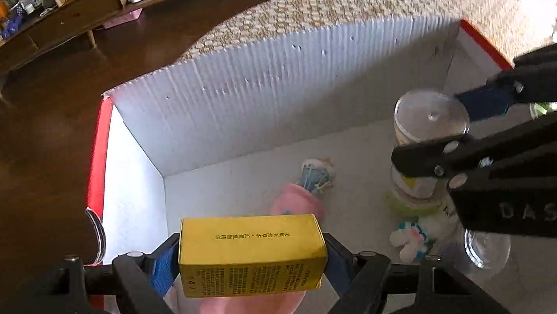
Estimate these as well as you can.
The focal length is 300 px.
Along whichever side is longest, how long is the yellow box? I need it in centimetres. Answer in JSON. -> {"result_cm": 6.6}
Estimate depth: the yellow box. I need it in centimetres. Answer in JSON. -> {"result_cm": 12.3}
